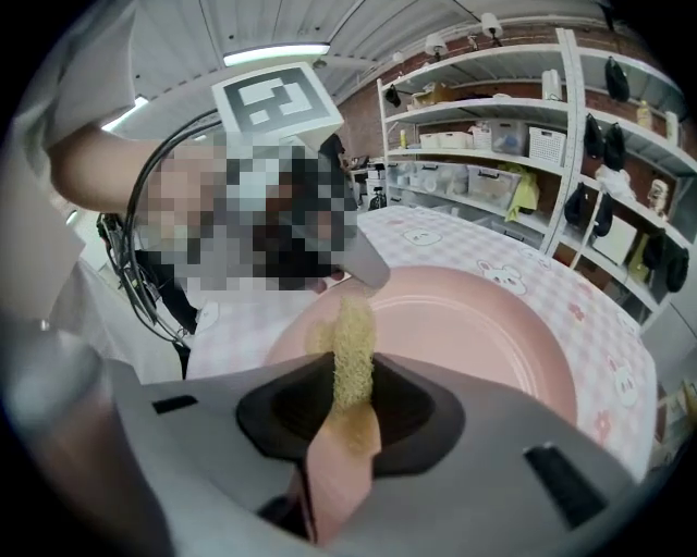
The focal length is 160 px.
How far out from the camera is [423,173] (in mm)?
1392

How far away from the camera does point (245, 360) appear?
0.155 meters

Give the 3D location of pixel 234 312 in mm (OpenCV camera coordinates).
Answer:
(-185, 61, 217)

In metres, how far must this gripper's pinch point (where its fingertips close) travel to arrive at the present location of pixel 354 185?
3.520

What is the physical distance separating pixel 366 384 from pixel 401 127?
9.456 ft

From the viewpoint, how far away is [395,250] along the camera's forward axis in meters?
0.307

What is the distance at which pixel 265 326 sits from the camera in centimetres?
19.4

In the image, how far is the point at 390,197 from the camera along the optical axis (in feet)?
6.991

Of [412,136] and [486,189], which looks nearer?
[486,189]

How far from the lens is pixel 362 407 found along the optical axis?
0.288 ft

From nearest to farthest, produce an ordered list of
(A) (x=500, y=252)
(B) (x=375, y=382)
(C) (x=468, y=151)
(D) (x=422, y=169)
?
1. (B) (x=375, y=382)
2. (A) (x=500, y=252)
3. (C) (x=468, y=151)
4. (D) (x=422, y=169)

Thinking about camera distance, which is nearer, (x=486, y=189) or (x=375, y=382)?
(x=375, y=382)

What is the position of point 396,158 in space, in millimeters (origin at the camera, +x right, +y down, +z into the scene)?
(598, -1624, 1987)

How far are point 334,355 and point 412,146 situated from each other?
214.5cm

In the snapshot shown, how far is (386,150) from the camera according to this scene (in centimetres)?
183.2

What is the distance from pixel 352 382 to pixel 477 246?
13.60 inches

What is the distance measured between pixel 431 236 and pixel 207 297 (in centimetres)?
47.6

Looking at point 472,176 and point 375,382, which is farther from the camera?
point 472,176

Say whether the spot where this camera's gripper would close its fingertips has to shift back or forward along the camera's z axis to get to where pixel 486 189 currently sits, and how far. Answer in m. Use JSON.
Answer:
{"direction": "forward", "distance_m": 0.905}

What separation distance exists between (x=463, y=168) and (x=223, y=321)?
175.7 centimetres

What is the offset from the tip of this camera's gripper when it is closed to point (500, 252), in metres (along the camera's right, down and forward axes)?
(0.297, -0.094, 0.154)

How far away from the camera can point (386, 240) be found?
0.342m

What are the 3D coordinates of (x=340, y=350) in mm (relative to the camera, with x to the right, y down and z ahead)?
(-9, 47, 93)

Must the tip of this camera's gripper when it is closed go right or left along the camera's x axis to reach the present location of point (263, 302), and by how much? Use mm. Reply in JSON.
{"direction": "left", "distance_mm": 134}

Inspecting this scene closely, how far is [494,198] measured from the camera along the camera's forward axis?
98.3cm

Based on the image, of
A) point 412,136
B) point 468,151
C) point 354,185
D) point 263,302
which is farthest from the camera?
point 354,185

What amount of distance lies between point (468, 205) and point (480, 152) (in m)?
0.476
